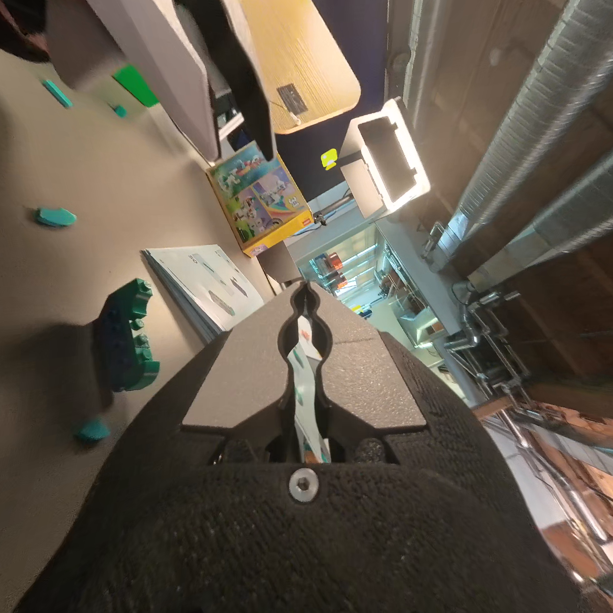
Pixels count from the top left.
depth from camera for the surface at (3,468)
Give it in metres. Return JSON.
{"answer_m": 0.074}
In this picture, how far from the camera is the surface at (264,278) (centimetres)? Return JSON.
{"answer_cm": 52.2}
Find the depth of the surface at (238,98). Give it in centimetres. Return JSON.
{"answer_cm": 12.8}
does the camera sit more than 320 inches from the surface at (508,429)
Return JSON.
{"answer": false}
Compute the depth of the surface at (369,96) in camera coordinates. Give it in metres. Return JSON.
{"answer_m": 1.758}
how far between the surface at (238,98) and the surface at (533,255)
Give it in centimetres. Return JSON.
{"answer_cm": 340.8}
